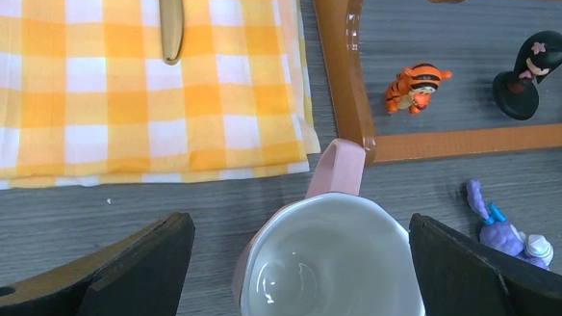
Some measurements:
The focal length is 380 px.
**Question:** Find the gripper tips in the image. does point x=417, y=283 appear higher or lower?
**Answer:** Lower.

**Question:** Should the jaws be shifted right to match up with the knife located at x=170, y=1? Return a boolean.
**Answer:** False

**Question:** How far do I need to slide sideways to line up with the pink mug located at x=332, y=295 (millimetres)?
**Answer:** Right 18 mm.

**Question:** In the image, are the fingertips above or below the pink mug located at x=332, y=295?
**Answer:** Above.

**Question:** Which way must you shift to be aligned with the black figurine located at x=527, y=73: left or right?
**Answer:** Right.

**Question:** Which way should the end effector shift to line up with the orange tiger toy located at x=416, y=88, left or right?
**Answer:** Right.

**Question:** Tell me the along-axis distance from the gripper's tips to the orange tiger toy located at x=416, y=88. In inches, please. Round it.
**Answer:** 5 in.

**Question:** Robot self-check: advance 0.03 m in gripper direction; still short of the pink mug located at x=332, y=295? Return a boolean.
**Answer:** False

